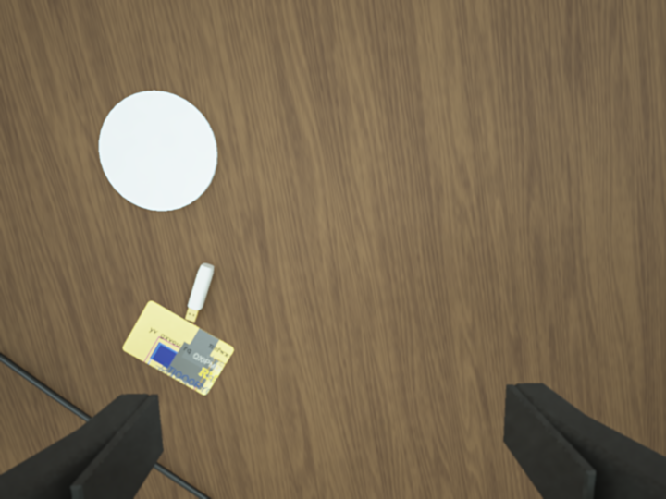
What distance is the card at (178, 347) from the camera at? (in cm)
34.9 centimeters.
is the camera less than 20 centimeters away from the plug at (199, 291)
No
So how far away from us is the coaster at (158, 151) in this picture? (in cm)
Maybe 31.8 centimeters.
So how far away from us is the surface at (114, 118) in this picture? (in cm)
Close to 31.4 centimeters.
